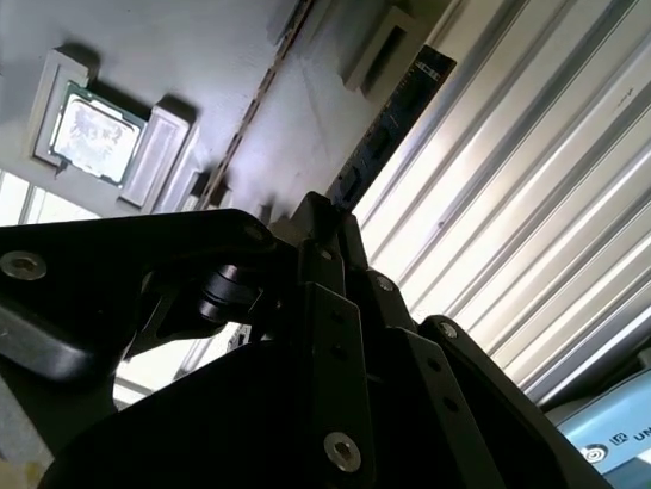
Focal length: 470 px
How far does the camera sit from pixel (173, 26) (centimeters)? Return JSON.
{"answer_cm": 19.6}
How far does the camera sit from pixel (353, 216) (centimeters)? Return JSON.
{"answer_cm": 15.3}
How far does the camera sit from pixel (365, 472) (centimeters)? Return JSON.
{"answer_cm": 6.2}
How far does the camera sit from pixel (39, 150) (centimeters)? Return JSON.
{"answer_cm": 21.2}
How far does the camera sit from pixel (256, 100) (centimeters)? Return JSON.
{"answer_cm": 21.3}
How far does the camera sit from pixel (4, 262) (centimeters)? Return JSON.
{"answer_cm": 6.9}
